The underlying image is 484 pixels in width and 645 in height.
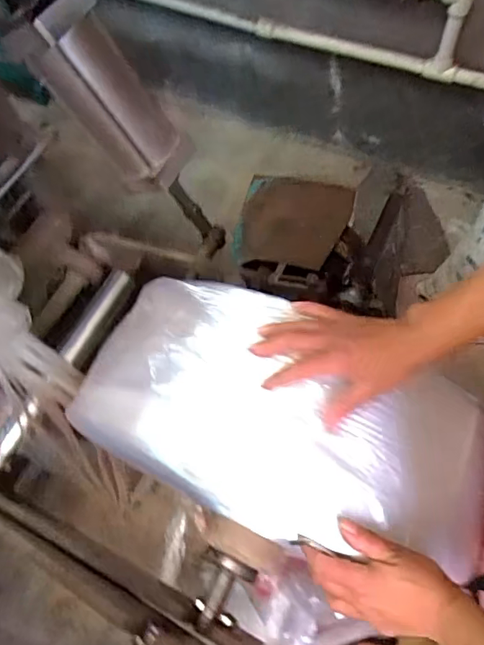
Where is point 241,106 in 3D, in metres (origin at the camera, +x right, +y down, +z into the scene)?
(-0.001, -0.643, 1.486)

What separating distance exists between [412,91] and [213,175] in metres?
0.646

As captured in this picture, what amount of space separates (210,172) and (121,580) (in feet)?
3.930

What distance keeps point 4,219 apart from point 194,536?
793 millimetres

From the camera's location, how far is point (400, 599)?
0.397 meters

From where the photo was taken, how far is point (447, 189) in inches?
55.23

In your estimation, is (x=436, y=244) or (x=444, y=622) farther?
(x=436, y=244)

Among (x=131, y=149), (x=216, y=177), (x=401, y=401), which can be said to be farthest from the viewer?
(x=216, y=177)

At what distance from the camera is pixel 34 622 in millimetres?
1015

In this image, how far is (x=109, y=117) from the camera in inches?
29.84

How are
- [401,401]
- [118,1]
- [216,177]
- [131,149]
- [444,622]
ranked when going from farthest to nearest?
[216,177] → [118,1] → [131,149] → [401,401] → [444,622]

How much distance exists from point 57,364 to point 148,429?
0.335 meters

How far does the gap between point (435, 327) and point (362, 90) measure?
1084 millimetres

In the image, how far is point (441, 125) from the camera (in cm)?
122.5

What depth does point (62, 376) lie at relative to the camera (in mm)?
758

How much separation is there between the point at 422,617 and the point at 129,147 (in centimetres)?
72.1

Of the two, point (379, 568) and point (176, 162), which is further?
point (176, 162)

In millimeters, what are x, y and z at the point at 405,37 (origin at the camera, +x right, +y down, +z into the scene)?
(375, -653, 1126)

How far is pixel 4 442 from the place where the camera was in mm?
802

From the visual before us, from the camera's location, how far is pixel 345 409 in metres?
0.459

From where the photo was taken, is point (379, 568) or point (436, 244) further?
point (436, 244)

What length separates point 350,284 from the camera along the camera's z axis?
80.9 cm

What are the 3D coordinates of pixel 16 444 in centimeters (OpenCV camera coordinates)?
(-35.9, 19.4, 81.1)
